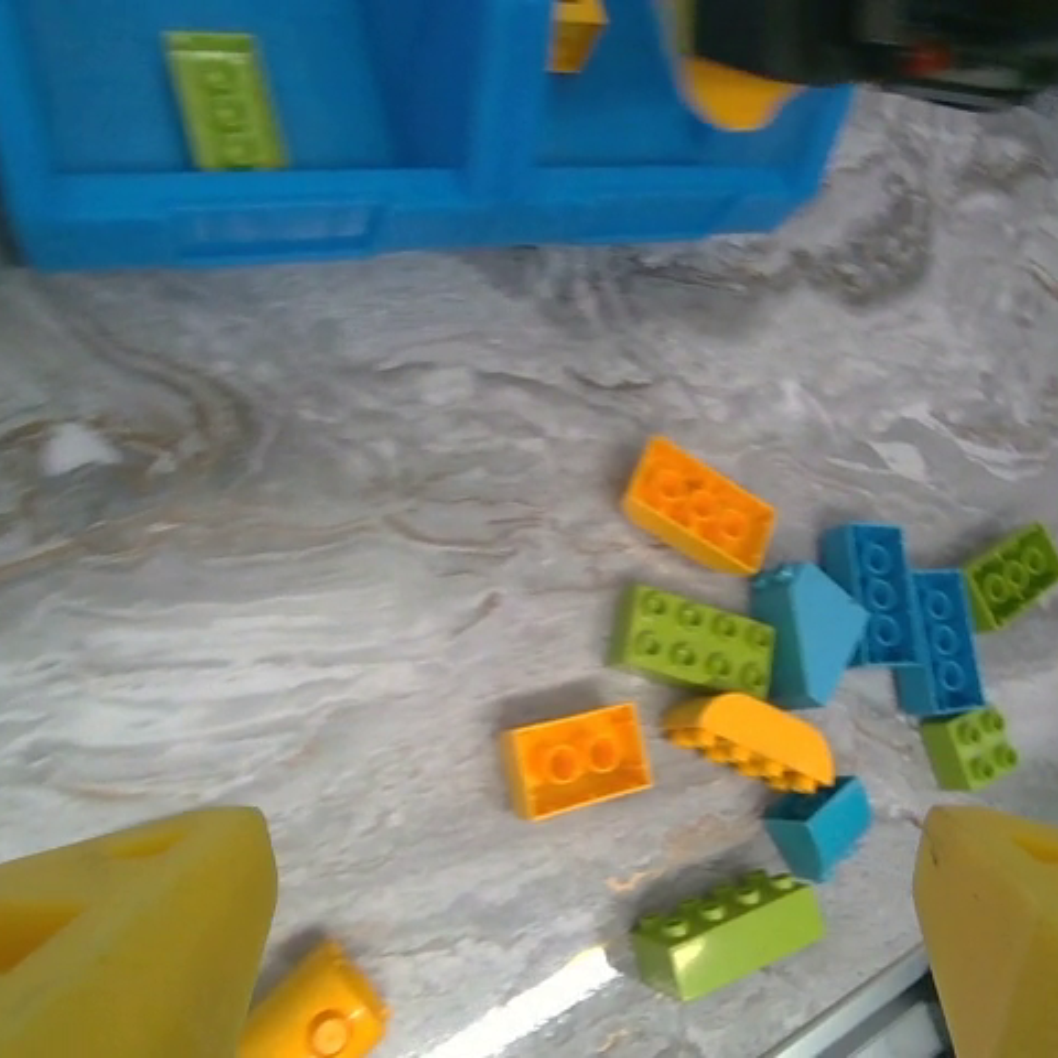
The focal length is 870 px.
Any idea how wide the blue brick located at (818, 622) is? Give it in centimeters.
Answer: 3.9
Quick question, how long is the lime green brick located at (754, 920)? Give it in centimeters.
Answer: 6.9
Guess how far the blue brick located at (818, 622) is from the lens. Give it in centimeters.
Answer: 35.1
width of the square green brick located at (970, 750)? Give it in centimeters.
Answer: 3.6
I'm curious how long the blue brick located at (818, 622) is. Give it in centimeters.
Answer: 5.5
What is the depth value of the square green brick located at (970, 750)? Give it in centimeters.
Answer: 38.3
